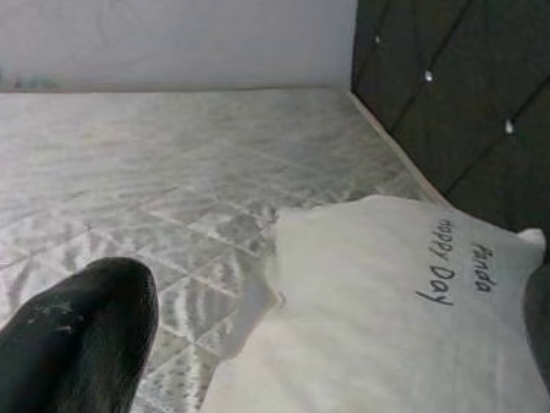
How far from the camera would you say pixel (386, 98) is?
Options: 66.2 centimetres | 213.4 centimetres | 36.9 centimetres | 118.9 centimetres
118.9 centimetres
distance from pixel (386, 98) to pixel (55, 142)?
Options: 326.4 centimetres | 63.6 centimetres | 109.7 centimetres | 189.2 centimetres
63.6 centimetres
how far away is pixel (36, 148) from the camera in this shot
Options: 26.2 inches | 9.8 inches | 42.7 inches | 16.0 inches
42.7 inches
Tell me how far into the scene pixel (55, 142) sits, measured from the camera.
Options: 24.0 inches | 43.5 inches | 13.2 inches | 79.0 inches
43.5 inches
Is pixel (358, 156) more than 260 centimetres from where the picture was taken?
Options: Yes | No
No
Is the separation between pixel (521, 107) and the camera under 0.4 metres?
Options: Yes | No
No
